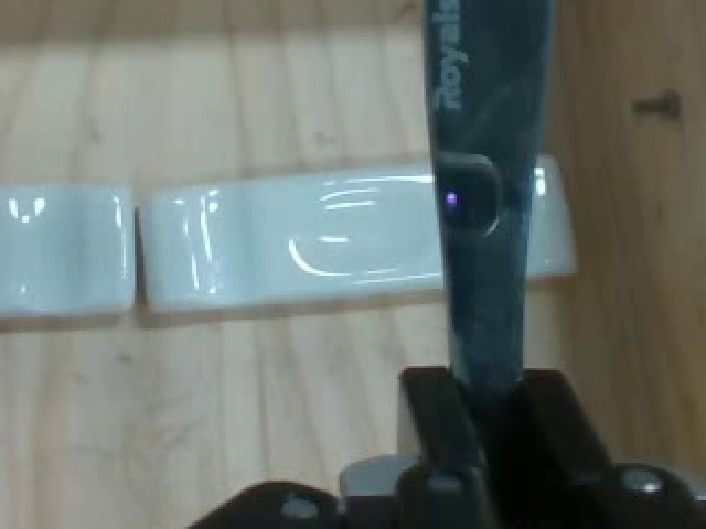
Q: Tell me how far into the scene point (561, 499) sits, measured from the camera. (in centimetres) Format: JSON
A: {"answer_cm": 15.0}
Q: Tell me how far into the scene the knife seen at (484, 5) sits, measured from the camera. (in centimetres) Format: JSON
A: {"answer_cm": 16.5}
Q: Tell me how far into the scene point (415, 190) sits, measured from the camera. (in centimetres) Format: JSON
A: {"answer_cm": 35.8}
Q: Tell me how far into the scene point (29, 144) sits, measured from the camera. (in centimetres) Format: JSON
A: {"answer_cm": 35.2}
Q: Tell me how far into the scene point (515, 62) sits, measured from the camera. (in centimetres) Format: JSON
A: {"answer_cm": 16.6}
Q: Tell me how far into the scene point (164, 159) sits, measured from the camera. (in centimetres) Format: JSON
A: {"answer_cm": 35.8}
